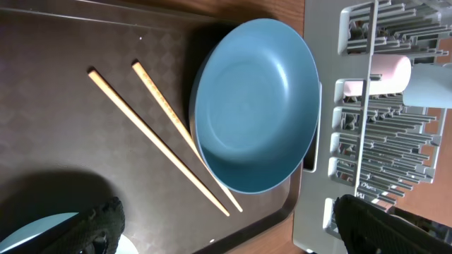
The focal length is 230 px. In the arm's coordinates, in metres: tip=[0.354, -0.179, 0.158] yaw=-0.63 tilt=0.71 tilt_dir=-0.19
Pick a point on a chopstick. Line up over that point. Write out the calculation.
Chopstick: pixel (106, 88)
Going straight down, the gripper lands at: (124, 137)
Gap right in the image ≈ -0.013 m
Gap up in the image ≈ 0.047 m
Image right, in the arm's axes = (cos(yaw), sin(yaw)) = (cos(-0.63), sin(-0.63)) = (0.808, -0.589)
Image up, in the arm's axes = (-sin(yaw), cos(yaw)) = (0.589, 0.808)
Move = gap right × image right + gap up × image up = -0.013 × (0.808, -0.589) + 0.047 × (0.589, 0.808) = (0.017, 0.046) m
Target = tip + move = (0.354, -0.179) + (0.017, 0.046) = (0.371, -0.133) m
Length of the move = √(0.017² + 0.046²) = 0.049 m
Lined up to begin with (within 0.02 m)? 0.049 ≥ 0.02, so no
